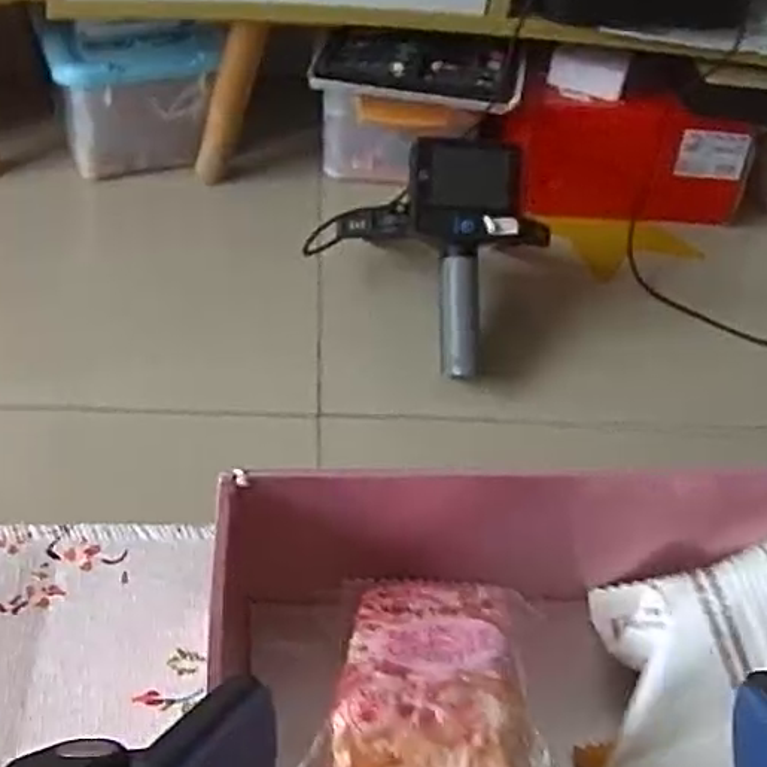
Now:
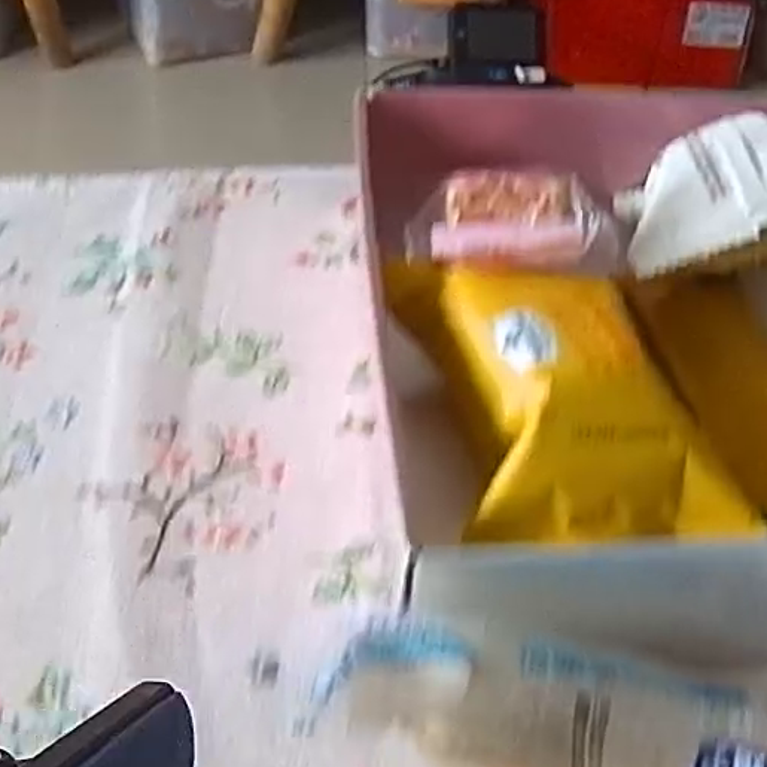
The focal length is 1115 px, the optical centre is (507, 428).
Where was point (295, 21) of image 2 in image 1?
[244, 135]
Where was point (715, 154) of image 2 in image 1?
[741, 618]
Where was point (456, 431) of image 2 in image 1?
out of view
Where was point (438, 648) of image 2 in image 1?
out of view
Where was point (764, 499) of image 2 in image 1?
out of view
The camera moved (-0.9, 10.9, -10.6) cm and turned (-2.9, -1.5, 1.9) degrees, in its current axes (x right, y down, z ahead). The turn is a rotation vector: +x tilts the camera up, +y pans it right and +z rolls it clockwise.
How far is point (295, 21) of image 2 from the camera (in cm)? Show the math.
In image 1: (244, 135)
Lens distortion: too large to triangulate
Estimated depth ≈ 113.7 cm
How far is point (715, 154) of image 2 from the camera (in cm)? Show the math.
In image 1: (741, 618)
Lens distortion: too large to triangulate
Estimated depth ≈ 32.7 cm
